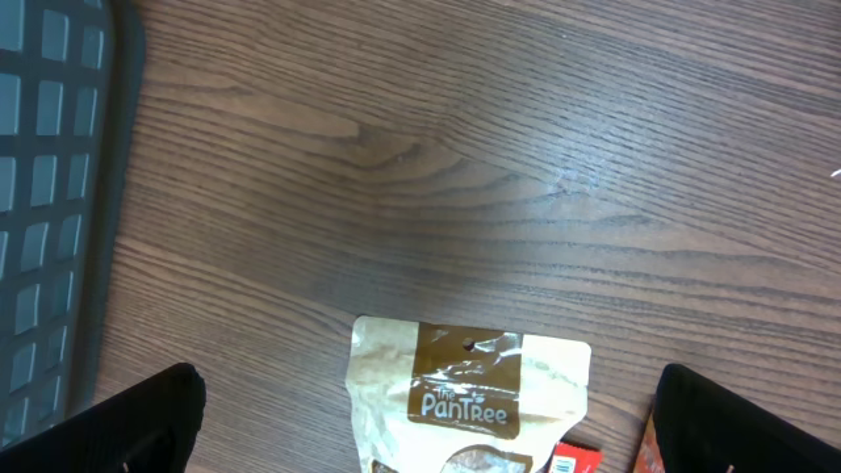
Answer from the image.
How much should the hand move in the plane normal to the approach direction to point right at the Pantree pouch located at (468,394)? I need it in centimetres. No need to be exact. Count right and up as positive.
(3, -14)

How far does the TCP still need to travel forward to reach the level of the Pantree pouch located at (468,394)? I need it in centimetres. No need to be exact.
13

